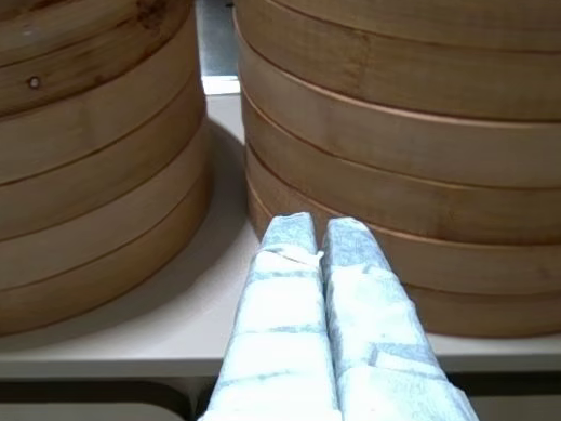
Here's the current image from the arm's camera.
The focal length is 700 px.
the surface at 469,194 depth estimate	12.0 in
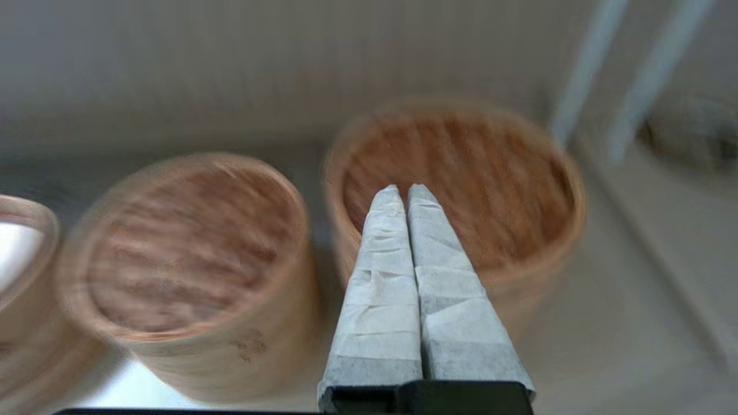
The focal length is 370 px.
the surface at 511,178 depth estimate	17.5 in
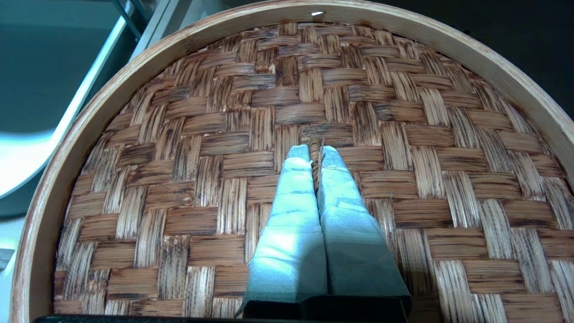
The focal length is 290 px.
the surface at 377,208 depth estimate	5.3 in
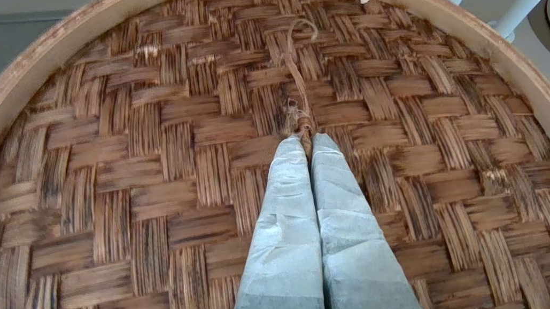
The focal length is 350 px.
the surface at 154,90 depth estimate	6.6 in
